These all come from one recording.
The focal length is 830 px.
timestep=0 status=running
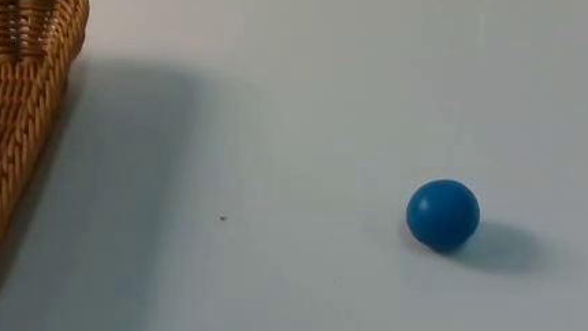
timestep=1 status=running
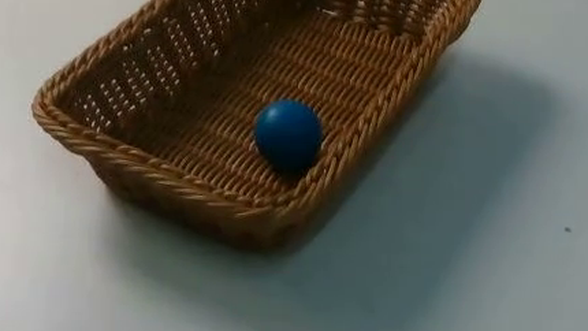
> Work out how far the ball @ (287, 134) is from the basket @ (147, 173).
10 cm
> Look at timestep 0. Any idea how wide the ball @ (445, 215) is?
4 cm
